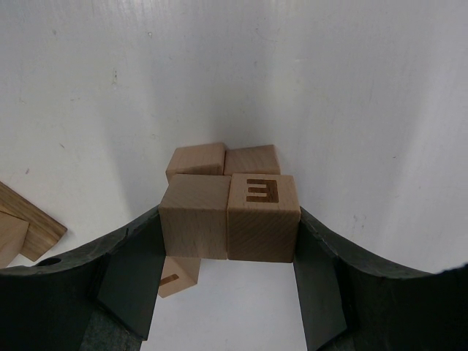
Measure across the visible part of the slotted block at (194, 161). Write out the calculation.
Physical span: about 3.0 cm
Opposite edges: (168, 165), (223, 158)
Apparent span = sqrt((223 - 168)^2 + (165 - 158)^2) = 55 px
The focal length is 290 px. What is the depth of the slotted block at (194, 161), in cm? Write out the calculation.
Depth = focal length * physical span / apparent span = 290 * 3.0 / 55 = 15.8 cm
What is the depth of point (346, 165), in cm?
18.1
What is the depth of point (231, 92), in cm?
15.8
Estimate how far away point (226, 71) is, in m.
0.152
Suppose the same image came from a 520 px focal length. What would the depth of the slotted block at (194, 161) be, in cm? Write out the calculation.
Depth = focal length * physical span / apparent span = 520 * 3.0 / 55 = 28.4 cm
